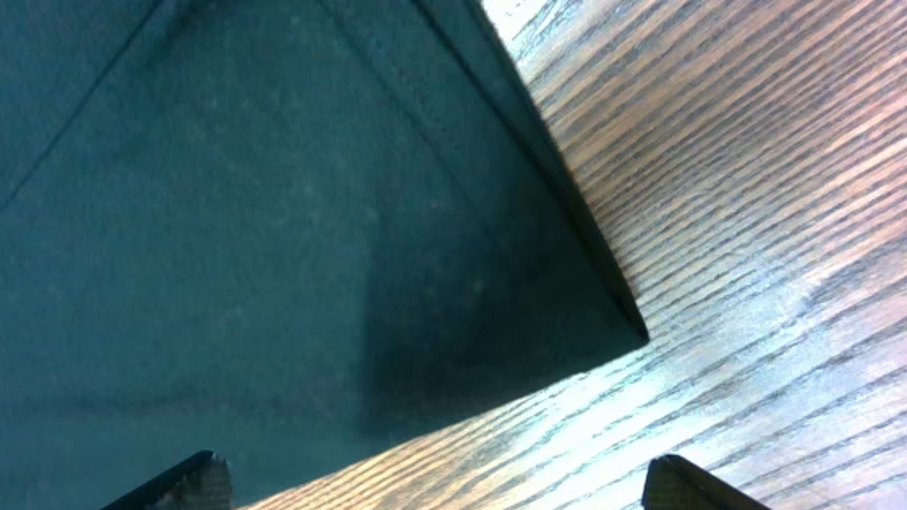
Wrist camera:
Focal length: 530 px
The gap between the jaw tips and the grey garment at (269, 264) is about 9.0 cm.
